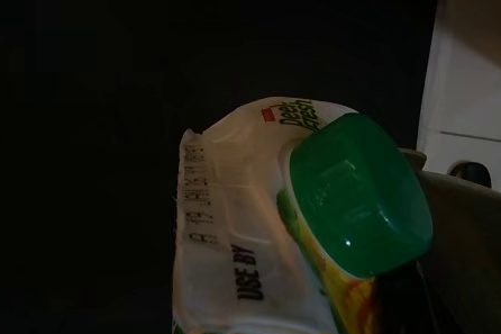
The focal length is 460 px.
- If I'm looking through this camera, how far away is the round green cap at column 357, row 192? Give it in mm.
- 69 millimetres
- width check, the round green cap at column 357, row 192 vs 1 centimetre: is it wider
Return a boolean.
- True
